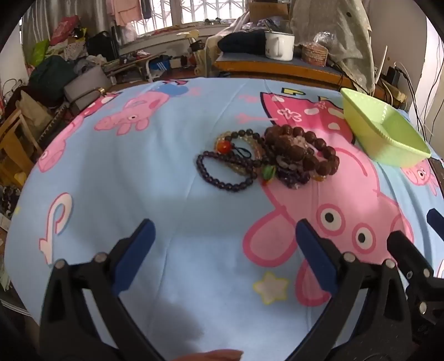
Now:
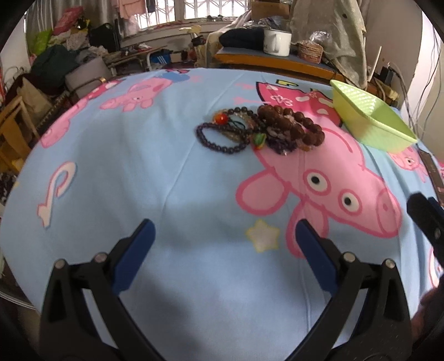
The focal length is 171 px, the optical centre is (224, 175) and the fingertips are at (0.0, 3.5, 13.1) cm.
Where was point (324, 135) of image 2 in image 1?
[339, 160]
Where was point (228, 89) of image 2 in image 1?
[231, 103]
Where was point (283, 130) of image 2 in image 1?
[294, 160]
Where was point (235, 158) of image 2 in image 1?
[241, 196]
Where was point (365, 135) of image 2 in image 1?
[379, 154]
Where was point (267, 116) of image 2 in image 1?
[277, 144]
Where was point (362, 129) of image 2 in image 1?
[376, 147]
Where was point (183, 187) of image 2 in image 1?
[185, 235]
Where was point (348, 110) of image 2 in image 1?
[361, 125]
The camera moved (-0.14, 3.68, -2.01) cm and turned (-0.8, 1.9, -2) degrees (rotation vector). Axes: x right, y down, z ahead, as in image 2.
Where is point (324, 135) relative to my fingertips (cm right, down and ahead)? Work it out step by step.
In image 1: (339, 160)
Lens distortion: too large to triangulate
Depth by eye ≈ 19.0 cm
Right of the camera ≈ 12.9 cm
Down from the camera ≈ -5.2 cm
Offset = (right, down, depth) - fingertips = (12.9, -5.2, 19.0) - (0.0, 3.5, 13.1) = (12.9, -8.7, 5.9) cm
Is that point where the fingertips would close? no
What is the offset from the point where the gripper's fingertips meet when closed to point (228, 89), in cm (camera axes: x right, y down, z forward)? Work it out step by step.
In image 1: (231, 103)
Lens distortion: too large to triangulate
Depth by eye ≈ 30.2 cm
Right of the camera ≈ 0.7 cm
Down from the camera ≈ -16.6 cm
Offset = (right, down, depth) - fingertips = (0.7, -16.6, 30.2) - (0.0, 3.5, 13.1) = (0.7, -20.1, 17.1) cm
Is that point where the fingertips would close? no
